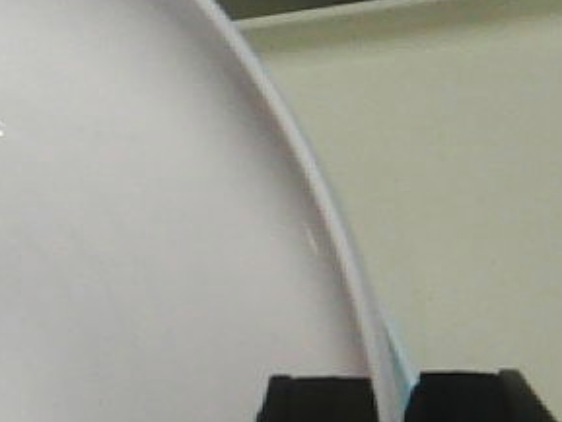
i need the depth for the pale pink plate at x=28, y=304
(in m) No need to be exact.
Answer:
approximately 0.17 metres
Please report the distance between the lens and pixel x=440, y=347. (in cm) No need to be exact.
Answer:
approximately 21 centimetres
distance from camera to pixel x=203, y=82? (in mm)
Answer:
approximately 150 millimetres
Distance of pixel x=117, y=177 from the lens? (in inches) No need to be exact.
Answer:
approximately 6 inches
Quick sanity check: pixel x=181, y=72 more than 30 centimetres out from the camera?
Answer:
no
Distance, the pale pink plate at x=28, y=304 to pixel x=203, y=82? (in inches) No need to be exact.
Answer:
approximately 2 inches
